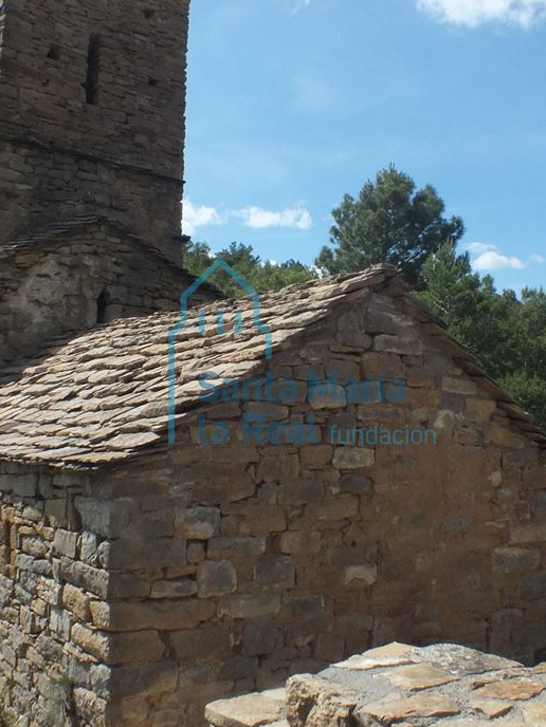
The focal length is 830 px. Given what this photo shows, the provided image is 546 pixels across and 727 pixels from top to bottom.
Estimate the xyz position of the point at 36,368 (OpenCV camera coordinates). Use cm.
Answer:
(-247, 5, 873)

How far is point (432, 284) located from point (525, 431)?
12.5 metres

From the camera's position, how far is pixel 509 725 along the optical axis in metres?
2.94

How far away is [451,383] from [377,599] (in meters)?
1.86

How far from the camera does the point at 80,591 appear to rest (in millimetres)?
5327

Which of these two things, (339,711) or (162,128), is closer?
(339,711)

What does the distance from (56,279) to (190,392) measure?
4.91 meters

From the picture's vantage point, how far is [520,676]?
3.53 m

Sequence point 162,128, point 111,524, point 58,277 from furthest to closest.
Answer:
1. point 162,128
2. point 58,277
3. point 111,524

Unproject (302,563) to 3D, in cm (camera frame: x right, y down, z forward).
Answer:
(21, 142, 593)

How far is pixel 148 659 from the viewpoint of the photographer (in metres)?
5.14

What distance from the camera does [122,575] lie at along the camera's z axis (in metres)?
5.07

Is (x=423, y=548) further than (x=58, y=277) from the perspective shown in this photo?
No

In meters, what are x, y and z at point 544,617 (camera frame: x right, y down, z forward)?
(2.42, 2.27, 7.47)

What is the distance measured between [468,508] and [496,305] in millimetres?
14208

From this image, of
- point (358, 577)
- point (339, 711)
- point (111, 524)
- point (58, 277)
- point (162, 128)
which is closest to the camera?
point (339, 711)

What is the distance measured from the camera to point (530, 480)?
7.40m

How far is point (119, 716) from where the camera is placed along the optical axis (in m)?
5.02

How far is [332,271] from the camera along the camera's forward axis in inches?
1214

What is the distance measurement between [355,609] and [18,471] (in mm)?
2709

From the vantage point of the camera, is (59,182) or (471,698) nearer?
(471,698)

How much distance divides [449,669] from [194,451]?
2325 mm

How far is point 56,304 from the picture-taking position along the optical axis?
32.6 feet
